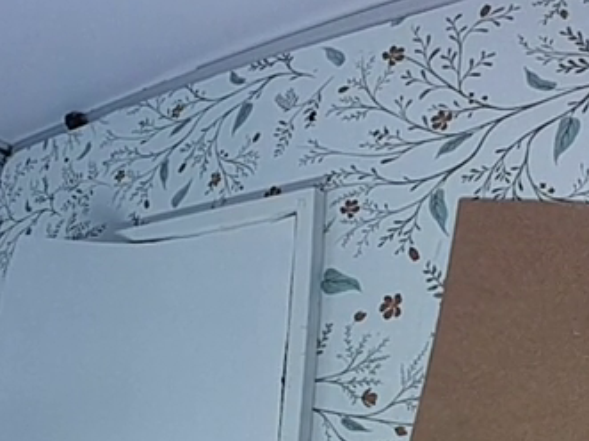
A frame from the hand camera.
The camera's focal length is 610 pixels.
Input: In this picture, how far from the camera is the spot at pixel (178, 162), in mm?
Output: 563 millimetres.
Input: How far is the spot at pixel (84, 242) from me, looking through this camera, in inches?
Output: 24.1 inches.
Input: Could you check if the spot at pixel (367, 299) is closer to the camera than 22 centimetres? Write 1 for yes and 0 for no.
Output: 0
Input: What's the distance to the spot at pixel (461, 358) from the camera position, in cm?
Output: 34.9 centimetres.
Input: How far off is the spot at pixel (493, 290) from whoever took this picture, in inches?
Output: 13.8 inches.
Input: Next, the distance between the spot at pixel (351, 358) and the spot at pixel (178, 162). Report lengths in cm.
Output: 26.7 centimetres.
